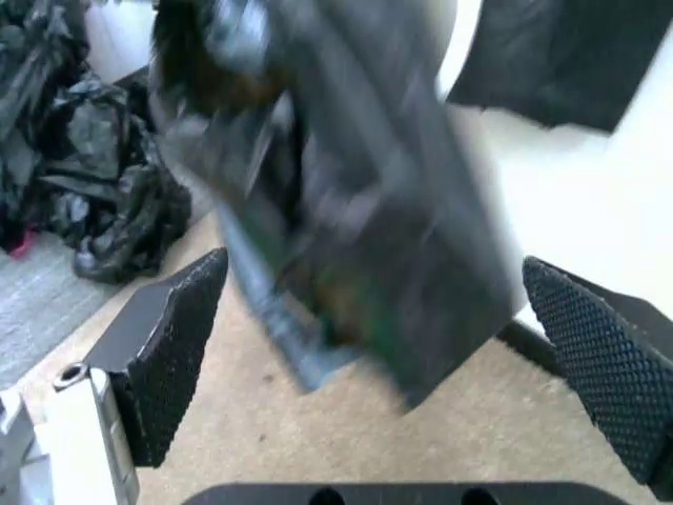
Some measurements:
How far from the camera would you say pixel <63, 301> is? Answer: It's about 0.694 metres away.
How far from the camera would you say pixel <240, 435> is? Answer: It's about 0.551 metres away.
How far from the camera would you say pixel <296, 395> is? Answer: It's about 0.590 metres away.
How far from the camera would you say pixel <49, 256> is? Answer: It's about 0.760 metres away.
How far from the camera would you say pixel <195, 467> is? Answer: It's about 0.521 metres away.
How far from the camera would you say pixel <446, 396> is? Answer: It's about 0.592 metres away.
